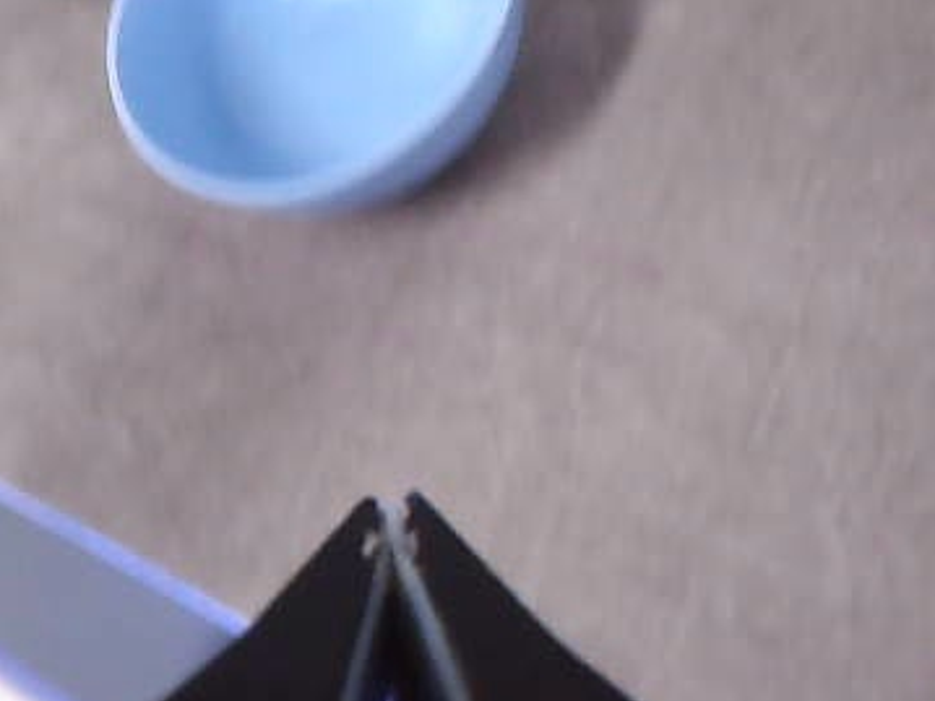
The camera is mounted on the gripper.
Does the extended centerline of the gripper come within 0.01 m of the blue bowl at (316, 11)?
no
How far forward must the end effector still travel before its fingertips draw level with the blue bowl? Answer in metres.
0.309
